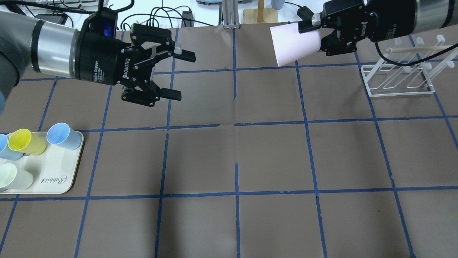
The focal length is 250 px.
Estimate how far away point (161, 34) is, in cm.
38.6
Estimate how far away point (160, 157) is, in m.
0.848
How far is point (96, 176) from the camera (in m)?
0.833
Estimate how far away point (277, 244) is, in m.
0.717
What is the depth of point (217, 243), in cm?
72.7
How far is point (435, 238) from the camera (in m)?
0.708
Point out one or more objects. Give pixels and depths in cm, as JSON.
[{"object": "blue cup on desk", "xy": [276, 4], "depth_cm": 117.9}, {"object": "cream plastic tray", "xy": [53, 170], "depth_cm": 84.2}, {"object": "cream plastic cup", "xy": [8, 171], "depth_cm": 80.4}, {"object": "aluminium frame post", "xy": [230, 8], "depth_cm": 97.2}, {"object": "grey plastic cup", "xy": [24, 179], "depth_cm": 80.7}, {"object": "wooden mug tree stand", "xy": [259, 14], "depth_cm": 114.1}]
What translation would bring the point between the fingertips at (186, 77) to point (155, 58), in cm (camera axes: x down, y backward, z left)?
-1.6, 5.9, 3.8
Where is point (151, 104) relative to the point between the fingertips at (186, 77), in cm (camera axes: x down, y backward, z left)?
4.7, -1.9, 6.9
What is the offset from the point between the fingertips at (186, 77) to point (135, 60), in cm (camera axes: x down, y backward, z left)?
-1.5, 5.6, 7.2
